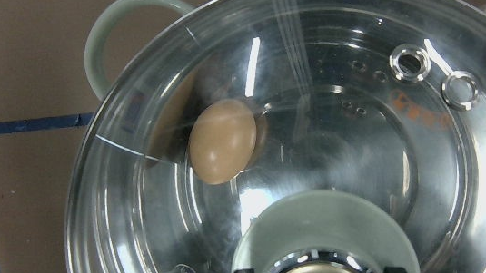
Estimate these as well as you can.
**Question:** I'm trying to figure out the layout here. Is the lid on the left or the right of the egg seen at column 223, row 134 in the photo?
**Answer:** Right

**Question:** Does the egg measure narrower than 2cm?
**Answer:** No

